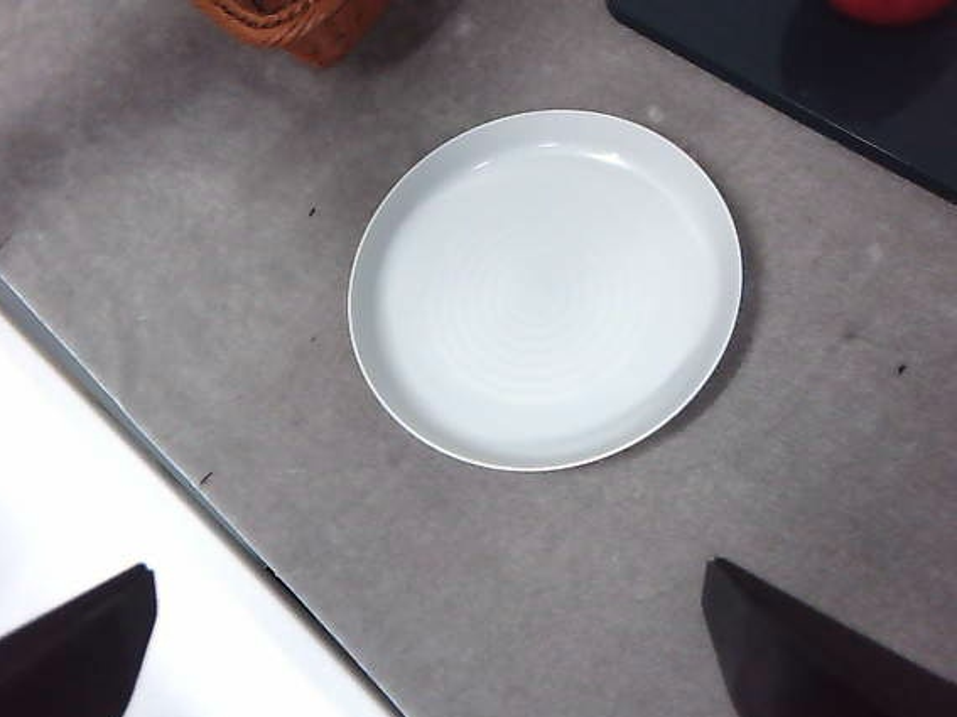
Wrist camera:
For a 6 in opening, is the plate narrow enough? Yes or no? No.
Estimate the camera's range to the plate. ~14.7 in.
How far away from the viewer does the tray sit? ~14.3 in.
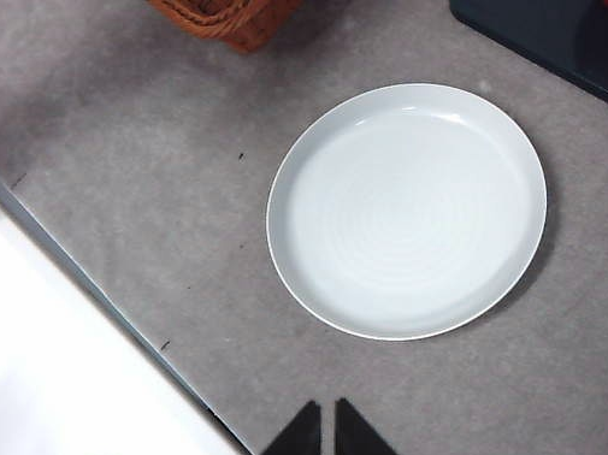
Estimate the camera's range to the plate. ~15.1 in.
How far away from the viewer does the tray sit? ~14.9 in.
